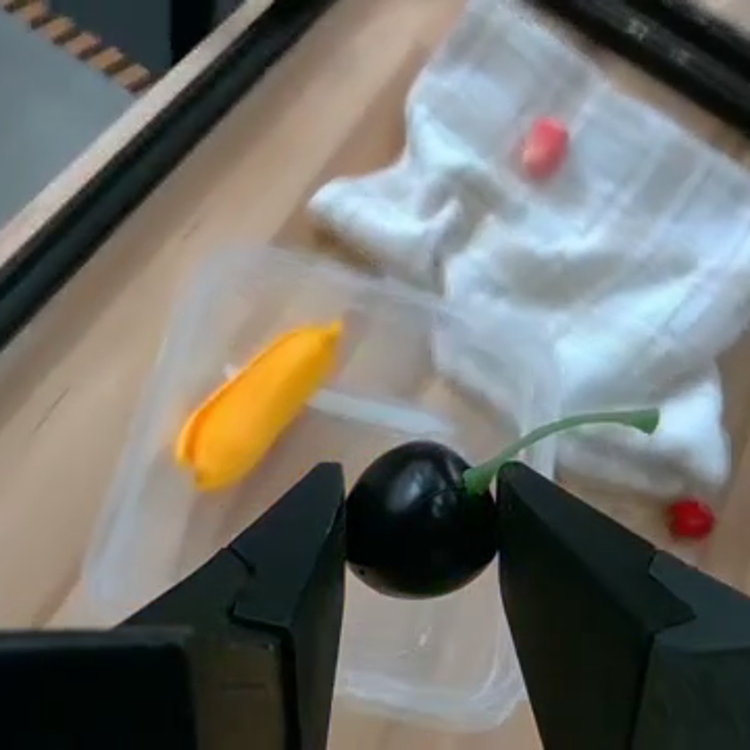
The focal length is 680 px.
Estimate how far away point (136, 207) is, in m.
0.364
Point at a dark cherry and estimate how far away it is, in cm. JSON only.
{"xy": [421, 523], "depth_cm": 9.8}
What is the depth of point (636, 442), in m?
0.347
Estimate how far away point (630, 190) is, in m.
0.407
